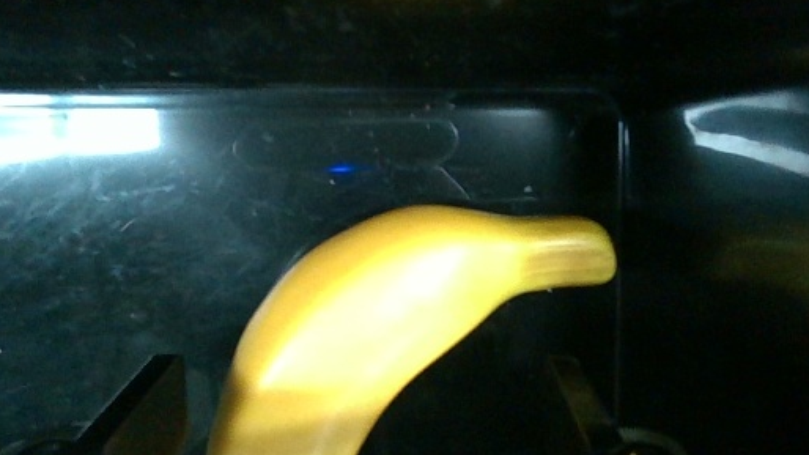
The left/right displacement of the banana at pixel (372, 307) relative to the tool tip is 0.4 cm to the right.
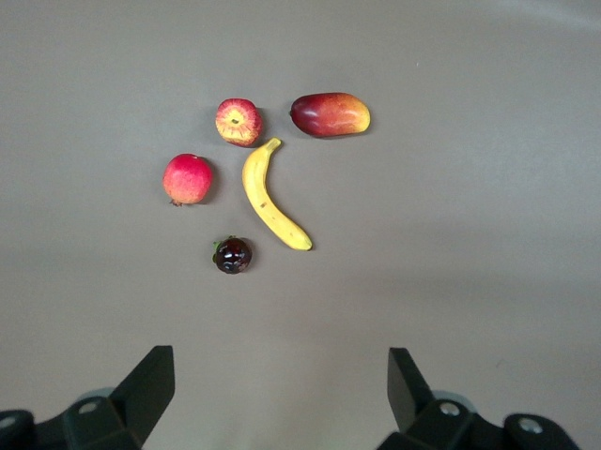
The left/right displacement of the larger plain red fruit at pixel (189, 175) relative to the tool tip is 16.5 cm to the left.
